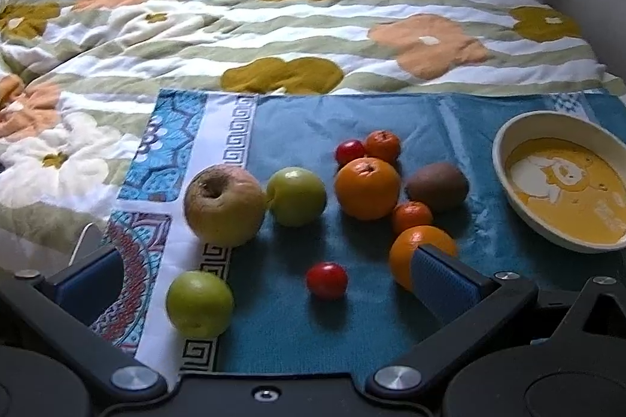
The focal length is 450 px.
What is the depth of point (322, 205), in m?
0.396
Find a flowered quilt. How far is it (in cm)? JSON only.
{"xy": [52, 75], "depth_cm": 104.7}
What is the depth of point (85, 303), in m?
0.114
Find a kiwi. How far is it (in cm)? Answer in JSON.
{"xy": [438, 186], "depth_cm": 39.5}
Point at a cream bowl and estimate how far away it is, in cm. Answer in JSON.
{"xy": [528, 126], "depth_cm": 45.5}
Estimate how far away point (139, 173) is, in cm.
47.7
